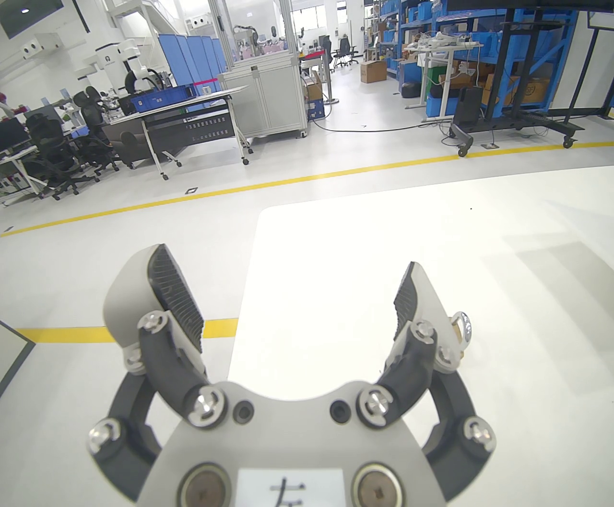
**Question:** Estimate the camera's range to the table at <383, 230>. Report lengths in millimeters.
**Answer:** Roughly 411 millimeters.

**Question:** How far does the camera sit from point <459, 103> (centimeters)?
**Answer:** 193.5 centimeters, roughly.

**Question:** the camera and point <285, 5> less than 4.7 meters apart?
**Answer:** yep

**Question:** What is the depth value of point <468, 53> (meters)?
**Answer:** Point <468, 53> sits about 2.279 meters away.

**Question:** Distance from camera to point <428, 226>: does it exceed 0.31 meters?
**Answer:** yep

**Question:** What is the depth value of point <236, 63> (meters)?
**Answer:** It's 2.594 meters away.

